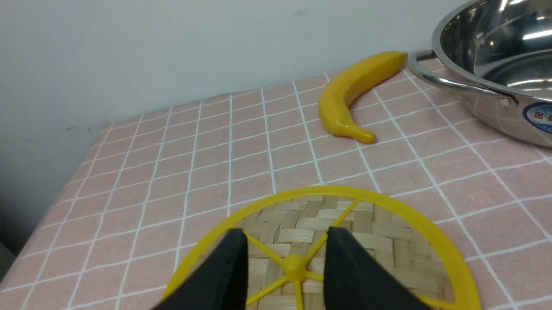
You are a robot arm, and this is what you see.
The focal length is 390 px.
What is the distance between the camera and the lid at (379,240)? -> 27.0 cm
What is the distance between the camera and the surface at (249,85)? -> 54.1 cm
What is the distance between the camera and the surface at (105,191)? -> 42.2 cm
